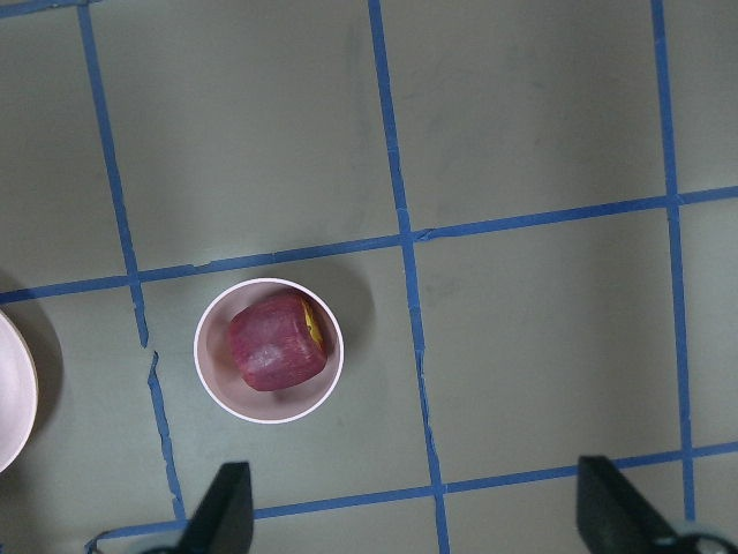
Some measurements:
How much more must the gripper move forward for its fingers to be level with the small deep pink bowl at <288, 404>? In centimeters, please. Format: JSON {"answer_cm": 28}
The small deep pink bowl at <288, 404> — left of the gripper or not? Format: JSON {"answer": true}
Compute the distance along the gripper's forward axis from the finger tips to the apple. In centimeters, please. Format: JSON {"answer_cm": 25}
